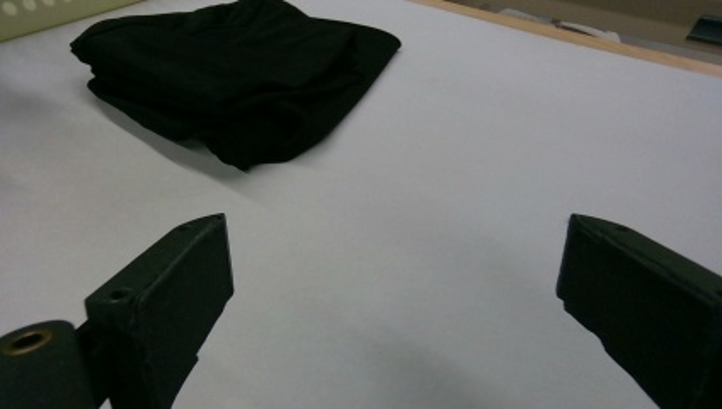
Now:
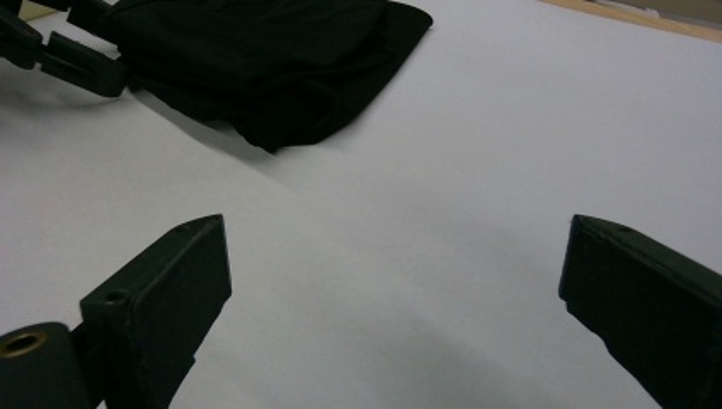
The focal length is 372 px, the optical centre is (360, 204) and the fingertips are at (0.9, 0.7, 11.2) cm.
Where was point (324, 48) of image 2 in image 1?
[295, 70]
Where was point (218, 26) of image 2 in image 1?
[191, 49]
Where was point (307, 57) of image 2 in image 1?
[278, 78]
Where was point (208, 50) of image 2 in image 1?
[181, 72]
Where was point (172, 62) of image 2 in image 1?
[145, 84]
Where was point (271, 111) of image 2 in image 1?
[243, 131]
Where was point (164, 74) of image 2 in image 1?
[137, 95]
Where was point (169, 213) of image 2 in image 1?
[141, 231]
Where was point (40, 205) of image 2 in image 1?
[8, 226]
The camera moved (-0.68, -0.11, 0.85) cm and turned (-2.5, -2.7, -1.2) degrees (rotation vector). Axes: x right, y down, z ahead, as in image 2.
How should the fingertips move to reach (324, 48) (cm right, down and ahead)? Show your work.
In image 1: (295, 70)
Lens distortion: small
Corrected for the turn = (295, 70) rotated by (2.5, 2.7, 1.2) degrees = (315, 51)
Disparity in x = 315 - 324 = -9 px, too small to triangulate
Depth ≈ 23.0 cm
Right of the camera = (x - centre x) × depth / focal length = (324 - 360) × 23.0 / 372 = -2.2 cm
Down from the camera = (y - centre y) × depth / focal length = (48 - 204) × 23.0 / 372 = -9.6 cm
Offset = (right, down, depth) - fingertips = (-2.2, -9.6, 23.0) - (0.9, 0.7, 11.2) = (-3.1, -10.3, 11.8) cm
If I closed now, would that point be between the fingertips? no
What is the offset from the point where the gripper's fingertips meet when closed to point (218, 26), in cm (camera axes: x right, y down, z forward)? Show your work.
In image 1: (191, 49)
Lens distortion: small
Corrected for the turn = (191, 49) rotated by (2.5, 2.7, 1.2) degrees = (212, 30)
Disparity in x = 212 - 218 = -6 px, too small to triangulate
Depth ≈ 22.5 cm
Right of the camera ≈ -8.7 cm
Down from the camera ≈ -10.9 cm
Offset = (right, down, depth) - fingertips = (-8.7, -10.9, 22.5) - (0.9, 0.7, 11.2) = (-9.6, -11.6, 11.3) cm
If I closed now, would that point be between the fingertips? no
